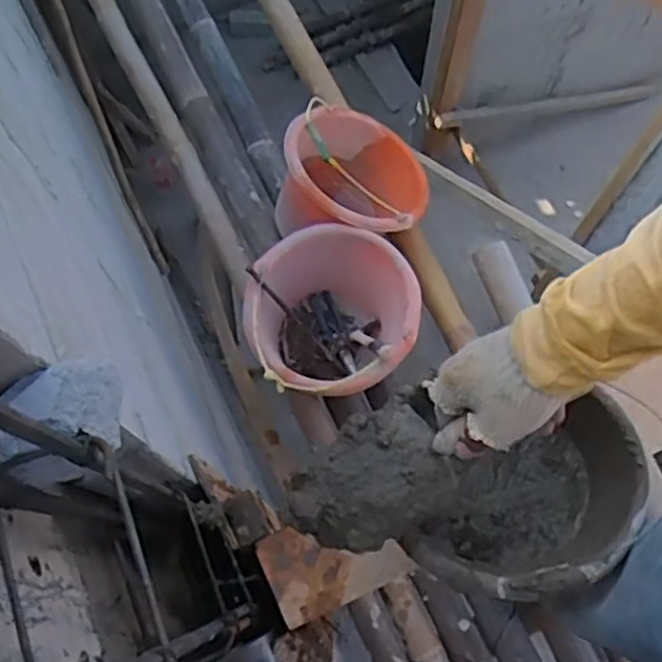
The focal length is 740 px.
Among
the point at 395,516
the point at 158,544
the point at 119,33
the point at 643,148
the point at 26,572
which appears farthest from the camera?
the point at 643,148

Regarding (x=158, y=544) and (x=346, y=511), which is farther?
(x=158, y=544)

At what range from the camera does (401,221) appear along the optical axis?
4.213 feet

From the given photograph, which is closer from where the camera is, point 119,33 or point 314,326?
point 314,326

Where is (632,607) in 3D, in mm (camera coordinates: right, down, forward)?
(243, 224, 604)

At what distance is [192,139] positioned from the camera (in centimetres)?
151.5

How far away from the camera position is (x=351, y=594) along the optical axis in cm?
83.9

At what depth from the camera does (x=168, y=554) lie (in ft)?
2.608

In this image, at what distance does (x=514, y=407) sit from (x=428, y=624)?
81.2cm

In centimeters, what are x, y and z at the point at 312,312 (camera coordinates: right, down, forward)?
(-3.4, -3.4, 135.7)

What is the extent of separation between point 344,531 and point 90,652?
0.749ft

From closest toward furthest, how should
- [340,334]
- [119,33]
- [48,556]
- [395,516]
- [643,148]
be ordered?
[48,556] < [395,516] < [340,334] < [119,33] < [643,148]

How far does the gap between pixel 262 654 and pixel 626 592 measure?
1.283 ft

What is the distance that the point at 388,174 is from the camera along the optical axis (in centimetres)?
142.3

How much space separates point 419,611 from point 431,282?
567 millimetres

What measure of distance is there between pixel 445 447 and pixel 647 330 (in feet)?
0.677

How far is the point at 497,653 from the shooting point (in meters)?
1.205

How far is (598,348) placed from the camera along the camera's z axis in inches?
18.50

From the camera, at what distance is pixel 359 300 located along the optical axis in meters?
1.349

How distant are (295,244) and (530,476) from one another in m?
0.642

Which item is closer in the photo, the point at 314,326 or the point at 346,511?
the point at 346,511

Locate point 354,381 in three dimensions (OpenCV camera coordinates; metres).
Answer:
(0.036, 0.077, 1.129)

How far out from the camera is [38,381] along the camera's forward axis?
0.416 metres
